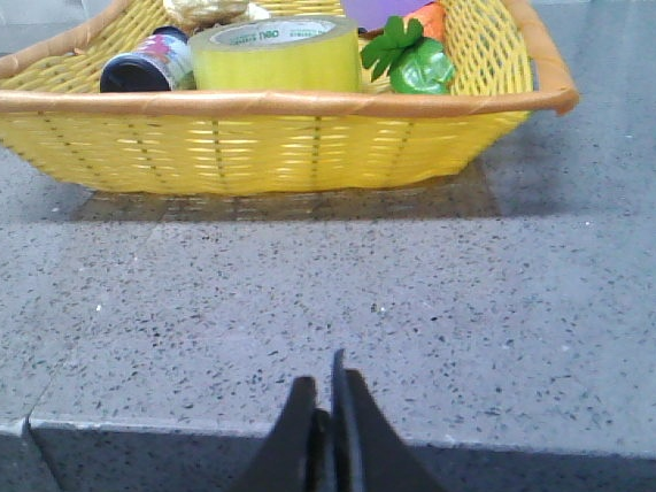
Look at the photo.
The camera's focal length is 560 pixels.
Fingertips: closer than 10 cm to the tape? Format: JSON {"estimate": false}
